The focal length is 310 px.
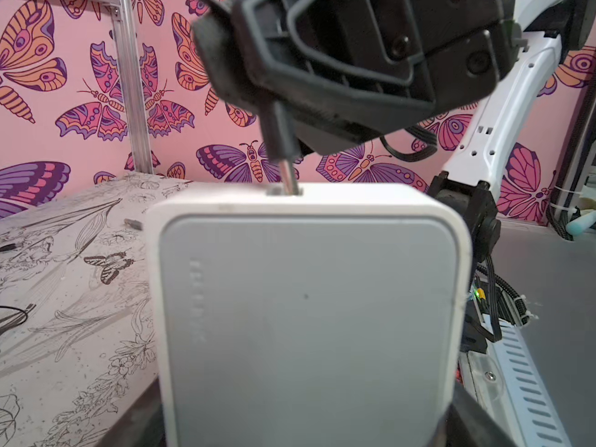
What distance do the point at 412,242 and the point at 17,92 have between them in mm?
799

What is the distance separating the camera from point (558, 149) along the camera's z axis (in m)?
0.591

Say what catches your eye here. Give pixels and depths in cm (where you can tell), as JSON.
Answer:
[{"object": "small port", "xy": [285, 190]}, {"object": "white switch", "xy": [310, 316], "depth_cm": 6.9}, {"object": "black barrel plug", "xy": [281, 135], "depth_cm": 7.1}]

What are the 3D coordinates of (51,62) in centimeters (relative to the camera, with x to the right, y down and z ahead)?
(-51.1, -31.3, 63.1)

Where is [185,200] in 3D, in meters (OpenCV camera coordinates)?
(-0.024, -0.005, 0.065)

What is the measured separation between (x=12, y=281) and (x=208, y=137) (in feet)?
1.627

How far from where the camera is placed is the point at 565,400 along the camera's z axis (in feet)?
1.004

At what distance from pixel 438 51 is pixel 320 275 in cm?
9.0

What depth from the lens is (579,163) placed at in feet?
1.876

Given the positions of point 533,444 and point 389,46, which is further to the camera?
point 533,444

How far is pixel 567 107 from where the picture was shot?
0.561m

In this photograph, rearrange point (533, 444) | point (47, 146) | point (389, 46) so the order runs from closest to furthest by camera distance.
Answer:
point (389, 46), point (533, 444), point (47, 146)

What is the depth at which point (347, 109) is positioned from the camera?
0.087 metres

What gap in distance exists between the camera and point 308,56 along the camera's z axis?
7.1 cm

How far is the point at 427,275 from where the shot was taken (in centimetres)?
6.7

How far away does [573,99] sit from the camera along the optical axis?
0.553 metres

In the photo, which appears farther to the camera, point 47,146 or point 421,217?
point 47,146

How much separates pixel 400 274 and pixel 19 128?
0.796 m
